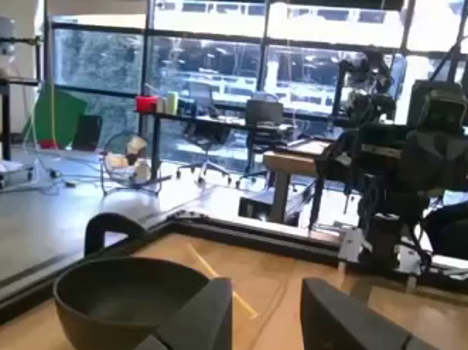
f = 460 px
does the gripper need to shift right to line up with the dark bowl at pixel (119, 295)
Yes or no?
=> No
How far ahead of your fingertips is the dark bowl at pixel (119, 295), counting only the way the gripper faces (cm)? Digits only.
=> 35.0
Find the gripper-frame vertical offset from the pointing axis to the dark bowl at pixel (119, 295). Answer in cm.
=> down: 19.4
